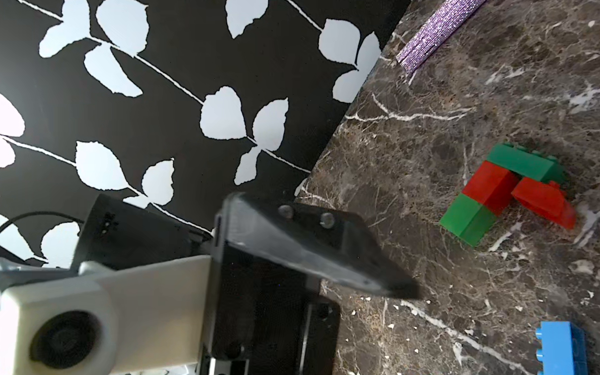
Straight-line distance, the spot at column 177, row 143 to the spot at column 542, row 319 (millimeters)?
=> 631
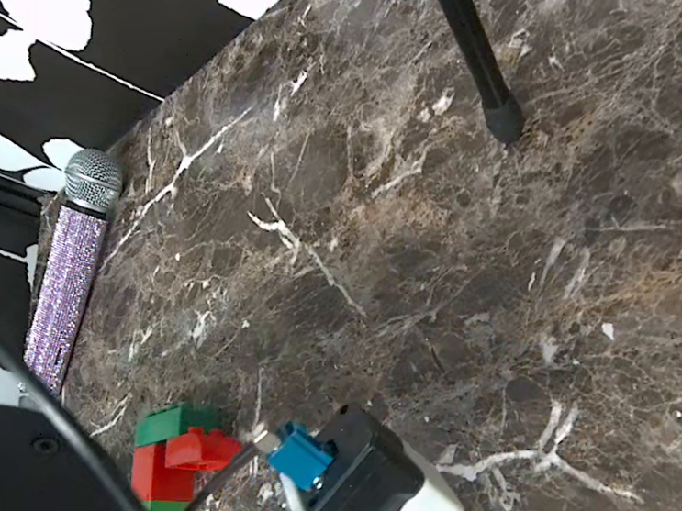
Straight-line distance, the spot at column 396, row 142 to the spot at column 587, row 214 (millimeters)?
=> 153
